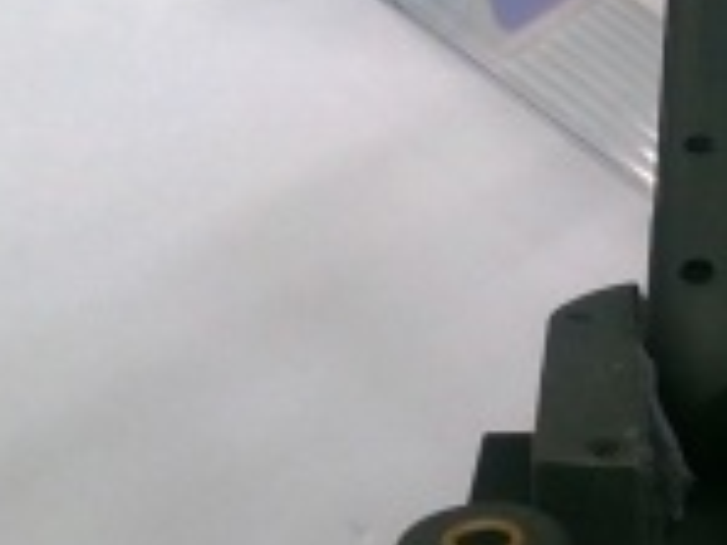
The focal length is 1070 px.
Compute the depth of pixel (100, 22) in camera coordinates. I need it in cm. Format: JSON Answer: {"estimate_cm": 37.9}
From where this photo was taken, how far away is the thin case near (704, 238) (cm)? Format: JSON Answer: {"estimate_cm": 10.0}
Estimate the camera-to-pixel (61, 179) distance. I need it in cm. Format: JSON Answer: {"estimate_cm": 33.1}
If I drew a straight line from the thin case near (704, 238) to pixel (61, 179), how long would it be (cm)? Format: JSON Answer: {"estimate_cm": 26.0}
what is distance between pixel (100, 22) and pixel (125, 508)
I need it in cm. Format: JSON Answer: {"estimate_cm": 17.8}
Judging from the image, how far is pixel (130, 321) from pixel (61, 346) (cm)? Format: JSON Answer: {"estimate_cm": 1.8}
